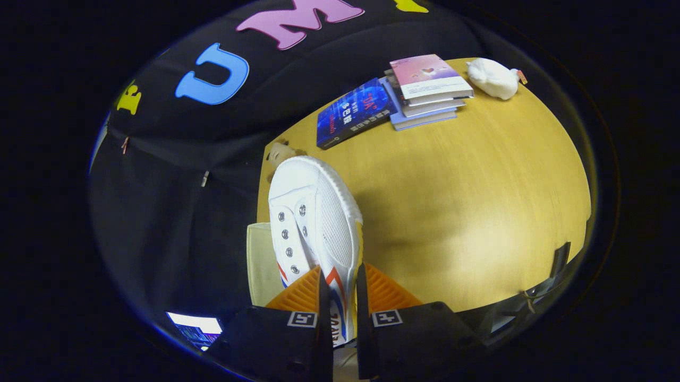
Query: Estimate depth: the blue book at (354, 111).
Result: 41.8 cm
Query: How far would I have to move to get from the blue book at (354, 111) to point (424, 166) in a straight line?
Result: 25.4 cm
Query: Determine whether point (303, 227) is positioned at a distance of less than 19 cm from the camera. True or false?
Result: True
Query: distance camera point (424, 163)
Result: 33.9 cm
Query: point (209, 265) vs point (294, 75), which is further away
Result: Point (209, 265)
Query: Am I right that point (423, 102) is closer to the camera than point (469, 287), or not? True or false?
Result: False
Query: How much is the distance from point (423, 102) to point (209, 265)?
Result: 119.0 cm
